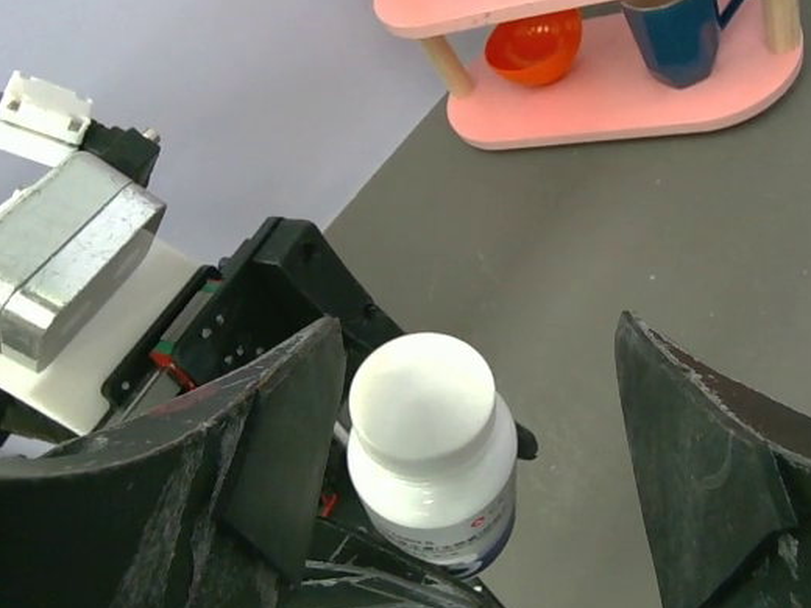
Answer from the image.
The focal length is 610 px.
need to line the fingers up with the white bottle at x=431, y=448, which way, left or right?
left
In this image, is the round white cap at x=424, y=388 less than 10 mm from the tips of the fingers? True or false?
False.
